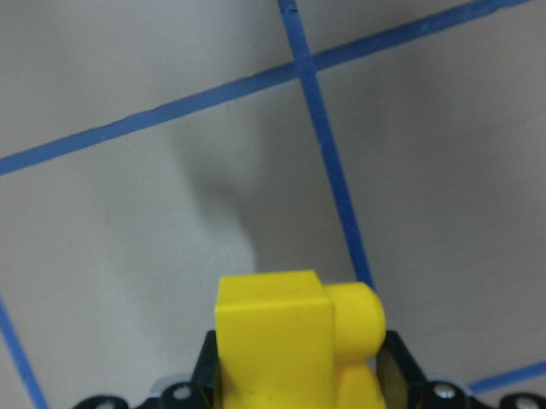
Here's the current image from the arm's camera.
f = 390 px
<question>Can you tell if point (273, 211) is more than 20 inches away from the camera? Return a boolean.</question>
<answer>False</answer>
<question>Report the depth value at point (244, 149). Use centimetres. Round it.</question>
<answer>About 25 centimetres.</answer>
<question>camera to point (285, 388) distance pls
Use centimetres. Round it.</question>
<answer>About 15 centimetres.</answer>
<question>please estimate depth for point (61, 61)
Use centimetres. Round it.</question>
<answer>About 24 centimetres.</answer>
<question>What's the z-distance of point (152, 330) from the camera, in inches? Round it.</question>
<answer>About 11 inches.</answer>
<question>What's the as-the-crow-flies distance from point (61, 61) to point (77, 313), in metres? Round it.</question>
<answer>About 0.16 metres.</answer>
